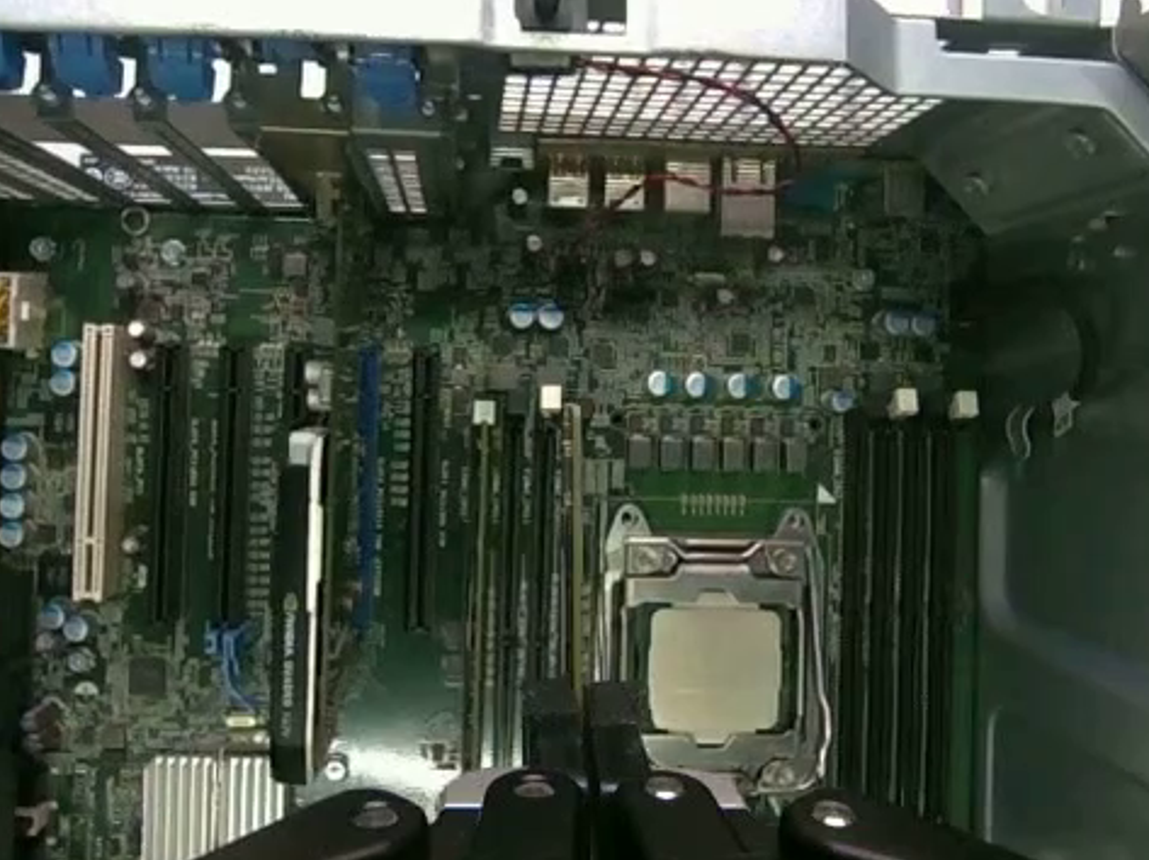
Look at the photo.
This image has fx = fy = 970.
the processor at column 715, row 664 physical width (meters)	0.04
the processor at column 715, row 664 observed depth (meters)	0.31
